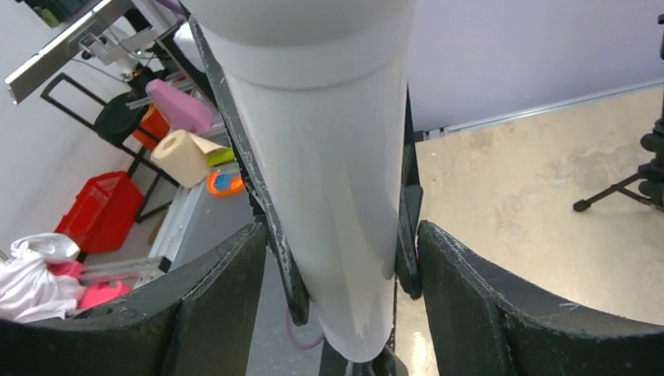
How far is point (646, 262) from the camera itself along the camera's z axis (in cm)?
51.6

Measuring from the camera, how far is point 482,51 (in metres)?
0.72

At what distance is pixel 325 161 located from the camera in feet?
0.29

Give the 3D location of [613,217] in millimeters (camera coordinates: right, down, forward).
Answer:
(385, 41, 568)

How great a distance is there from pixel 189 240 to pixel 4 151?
2.01 metres

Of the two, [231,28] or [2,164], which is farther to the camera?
[2,164]

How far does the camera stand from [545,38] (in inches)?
26.93

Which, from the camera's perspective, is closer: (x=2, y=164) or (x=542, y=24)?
(x=542, y=24)

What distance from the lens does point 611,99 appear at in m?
0.69

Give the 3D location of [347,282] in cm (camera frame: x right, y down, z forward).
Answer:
(0.5, 2.9, 13.1)

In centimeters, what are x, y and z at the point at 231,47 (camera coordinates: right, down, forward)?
(-1.7, -2.3, 7.0)

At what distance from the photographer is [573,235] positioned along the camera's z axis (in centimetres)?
57.9

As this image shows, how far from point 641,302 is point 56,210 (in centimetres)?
285.1

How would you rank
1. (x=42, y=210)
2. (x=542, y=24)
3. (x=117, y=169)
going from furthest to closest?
1. (x=117, y=169)
2. (x=42, y=210)
3. (x=542, y=24)

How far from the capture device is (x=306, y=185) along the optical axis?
0.10 m

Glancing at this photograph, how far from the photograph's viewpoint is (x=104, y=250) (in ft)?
8.07

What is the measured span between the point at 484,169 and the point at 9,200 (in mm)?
2534

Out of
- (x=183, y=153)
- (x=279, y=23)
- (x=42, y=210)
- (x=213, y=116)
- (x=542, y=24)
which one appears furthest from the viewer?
(x=42, y=210)

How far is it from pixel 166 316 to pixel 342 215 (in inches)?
1.80

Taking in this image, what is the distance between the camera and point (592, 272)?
53.7 cm

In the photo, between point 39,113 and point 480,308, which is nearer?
point 480,308

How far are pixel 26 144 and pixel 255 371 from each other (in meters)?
2.42

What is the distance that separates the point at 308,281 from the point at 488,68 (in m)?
0.71
